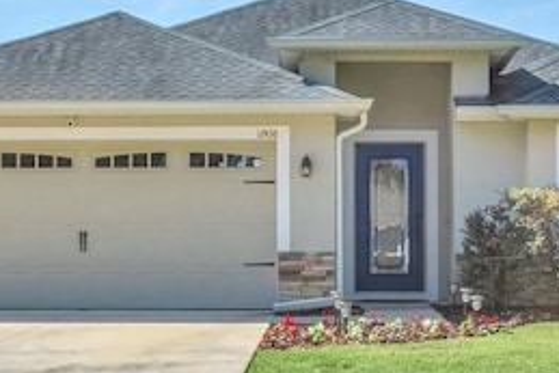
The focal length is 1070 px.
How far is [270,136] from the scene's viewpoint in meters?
13.4

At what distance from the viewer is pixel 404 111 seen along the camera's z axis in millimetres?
15076

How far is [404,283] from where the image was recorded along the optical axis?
15106 mm

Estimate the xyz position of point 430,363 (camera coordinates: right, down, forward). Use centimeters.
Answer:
(126, 148, 895)

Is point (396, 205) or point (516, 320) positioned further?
point (396, 205)

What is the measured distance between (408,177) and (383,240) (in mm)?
962

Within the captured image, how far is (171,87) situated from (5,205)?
262cm

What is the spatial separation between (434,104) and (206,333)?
5481 mm

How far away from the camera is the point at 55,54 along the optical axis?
579 inches

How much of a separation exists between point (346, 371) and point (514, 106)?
6.19m

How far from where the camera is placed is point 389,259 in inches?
597

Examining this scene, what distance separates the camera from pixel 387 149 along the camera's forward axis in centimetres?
1512

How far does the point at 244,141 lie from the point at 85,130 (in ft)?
6.64

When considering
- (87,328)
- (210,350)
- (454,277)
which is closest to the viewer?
(210,350)

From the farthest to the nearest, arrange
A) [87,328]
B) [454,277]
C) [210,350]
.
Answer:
[454,277] → [87,328] → [210,350]

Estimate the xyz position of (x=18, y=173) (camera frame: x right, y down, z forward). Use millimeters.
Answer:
(-3351, -170, 13729)

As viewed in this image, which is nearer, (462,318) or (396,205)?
(462,318)

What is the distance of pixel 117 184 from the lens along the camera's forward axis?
13.6 metres

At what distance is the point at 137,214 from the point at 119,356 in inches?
161

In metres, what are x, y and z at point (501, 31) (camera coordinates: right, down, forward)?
(2.99, -2.09, 14.25)

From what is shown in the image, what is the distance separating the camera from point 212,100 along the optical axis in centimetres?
1313

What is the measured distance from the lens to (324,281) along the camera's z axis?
13.3 meters

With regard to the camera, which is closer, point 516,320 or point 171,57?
point 516,320
